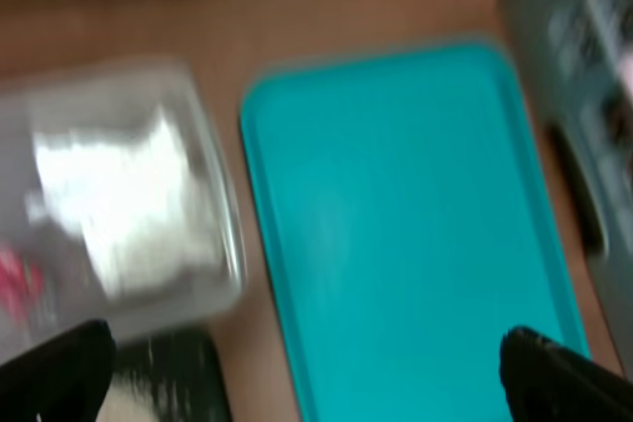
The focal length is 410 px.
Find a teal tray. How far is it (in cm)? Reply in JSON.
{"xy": [415, 257], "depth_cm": 42.0}
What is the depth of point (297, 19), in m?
0.437
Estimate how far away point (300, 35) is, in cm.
43.5
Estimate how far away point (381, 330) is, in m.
0.406
